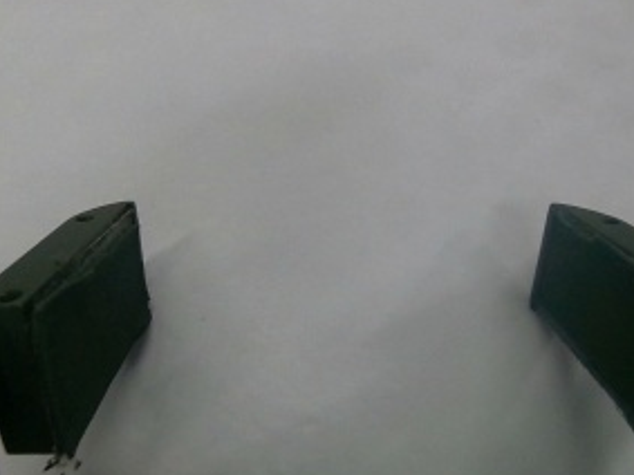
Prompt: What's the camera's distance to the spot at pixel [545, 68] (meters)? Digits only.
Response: 0.135

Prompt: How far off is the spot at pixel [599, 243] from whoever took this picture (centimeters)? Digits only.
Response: 7.6

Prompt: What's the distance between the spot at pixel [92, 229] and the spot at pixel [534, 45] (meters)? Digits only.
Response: 0.126

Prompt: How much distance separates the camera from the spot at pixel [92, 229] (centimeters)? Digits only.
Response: 8.0

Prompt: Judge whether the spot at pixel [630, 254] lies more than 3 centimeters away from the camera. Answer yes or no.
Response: Yes

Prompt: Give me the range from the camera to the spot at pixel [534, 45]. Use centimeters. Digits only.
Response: 13.8

